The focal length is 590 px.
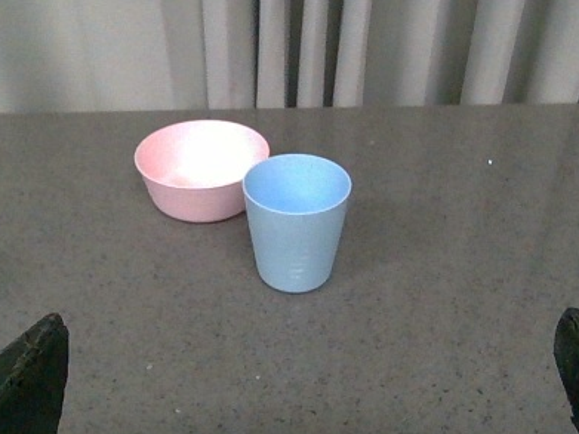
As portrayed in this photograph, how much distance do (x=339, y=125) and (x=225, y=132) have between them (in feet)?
0.519

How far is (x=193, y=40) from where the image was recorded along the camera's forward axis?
65.0 centimetres

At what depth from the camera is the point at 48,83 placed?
0.688 m

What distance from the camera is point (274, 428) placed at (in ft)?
1.140

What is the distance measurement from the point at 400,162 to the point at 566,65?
0.251 m

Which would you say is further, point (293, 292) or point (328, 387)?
point (293, 292)

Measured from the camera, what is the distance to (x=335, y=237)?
421mm

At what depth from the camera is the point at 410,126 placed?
2.209ft

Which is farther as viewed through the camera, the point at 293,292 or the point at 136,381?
the point at 293,292

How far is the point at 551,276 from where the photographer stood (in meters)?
0.465

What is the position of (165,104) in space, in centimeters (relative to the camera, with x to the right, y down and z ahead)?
(-14.9, -13.4, 69.3)

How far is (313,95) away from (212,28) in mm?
143

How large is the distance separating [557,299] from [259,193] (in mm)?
233

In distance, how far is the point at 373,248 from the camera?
48.9 centimetres

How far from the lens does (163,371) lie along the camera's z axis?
1.242ft

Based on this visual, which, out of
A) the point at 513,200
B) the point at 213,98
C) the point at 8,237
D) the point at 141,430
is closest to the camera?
the point at 141,430

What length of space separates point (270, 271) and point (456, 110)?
0.385 meters

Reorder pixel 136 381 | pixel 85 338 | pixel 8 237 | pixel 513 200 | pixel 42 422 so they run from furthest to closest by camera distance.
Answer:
pixel 513 200 → pixel 8 237 → pixel 85 338 → pixel 136 381 → pixel 42 422

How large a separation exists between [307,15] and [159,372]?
0.424 meters

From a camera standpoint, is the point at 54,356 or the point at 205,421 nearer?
the point at 54,356

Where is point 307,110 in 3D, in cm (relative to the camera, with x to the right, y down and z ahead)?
(2.1, -12.7, 70.2)

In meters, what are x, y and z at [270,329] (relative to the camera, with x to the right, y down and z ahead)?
(-0.014, 0.078, 0.411)

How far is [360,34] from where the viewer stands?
648 mm
